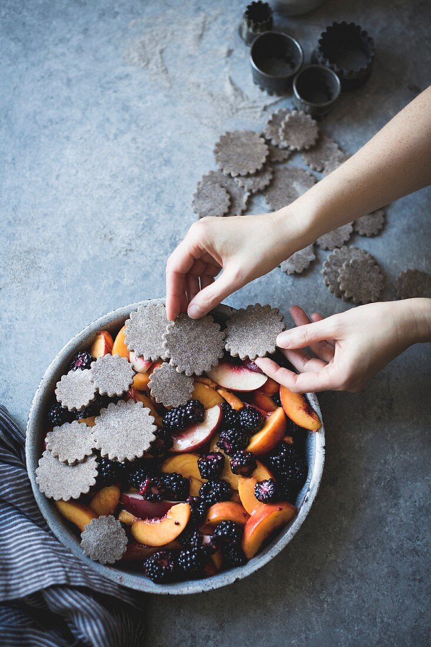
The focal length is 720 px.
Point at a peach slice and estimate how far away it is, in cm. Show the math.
Pixel: (265, 524)
Opposite edges: (243, 549), (287, 502)
Apparent size = sqrt((287 - 243)**2 + (549 - 502)**2) = 64 px
True size ~ 5.7 cm
Depth = focal length * true size / apparent size = 720 * 5.7 / 64 = 64.1 cm
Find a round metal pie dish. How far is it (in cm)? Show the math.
Pixel: (119, 569)
Opposite edges: (33, 398), (277, 553)
Apparent size = sqrt((277 - 33)**2 + (553 - 398)**2) = 289 px
True size ~ 25.8 cm
Depth = focal length * true size / apparent size = 720 * 25.8 / 289 = 64.3 cm
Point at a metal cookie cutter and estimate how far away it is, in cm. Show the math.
Pixel: (346, 53)
Opposite edges: (332, 23), (361, 84)
Apparent size = sqrt((361 - 332)**2 + (84 - 23)**2) = 68 px
True size ~ 8.4 cm
Depth = focal length * true size / apparent size = 720 * 8.4 / 68 = 88.9 cm
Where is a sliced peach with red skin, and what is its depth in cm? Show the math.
Pixel: (236, 377)
Opposite edges: (206, 371), (266, 381)
Apparent size = sqrt((266 - 206)**2 + (381 - 371)**2) = 61 px
True size ~ 5.8 cm
Depth = focal length * true size / apparent size = 720 * 5.8 / 61 = 68.5 cm
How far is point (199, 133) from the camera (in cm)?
85.4
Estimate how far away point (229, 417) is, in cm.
66.0
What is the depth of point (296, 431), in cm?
67.3
